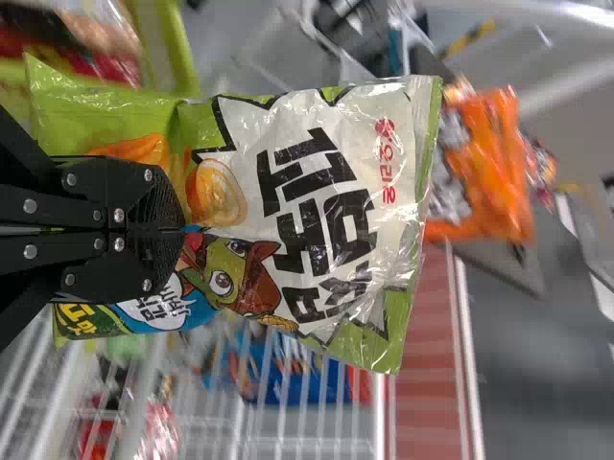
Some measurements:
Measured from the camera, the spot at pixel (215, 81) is 37.7 centimetres away.
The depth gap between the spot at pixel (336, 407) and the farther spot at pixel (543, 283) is 98.0 centimetres.
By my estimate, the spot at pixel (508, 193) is 35.6 centimetres from the camera.
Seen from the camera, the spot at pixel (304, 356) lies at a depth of 41.4 centimetres.
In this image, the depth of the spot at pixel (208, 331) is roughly 45.8 centimetres.
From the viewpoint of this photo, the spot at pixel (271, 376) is 41.0 centimetres away.
